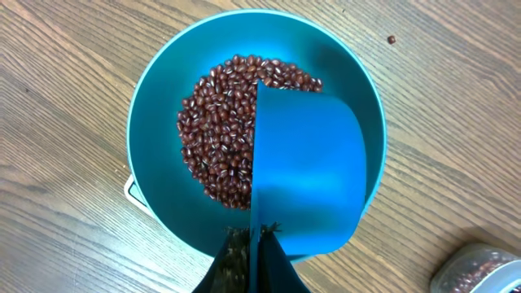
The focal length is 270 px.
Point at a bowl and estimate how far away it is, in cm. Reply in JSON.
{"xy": [155, 106], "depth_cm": 18.8}
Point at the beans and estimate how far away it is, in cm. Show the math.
Position in the image: (216, 139)
Edge pixels: (199, 180), (273, 60)
Span in pixels = sqrt((273 - 199)^2 + (180 - 60)^2) = 141 px
Actual span: about 11.7 cm
Depth = focal length * actual span / span in pixels = 270 * 11.7 / 141 = 22.4 cm
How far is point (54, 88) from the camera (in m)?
0.279
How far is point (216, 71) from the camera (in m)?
0.211
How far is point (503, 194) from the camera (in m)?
0.259
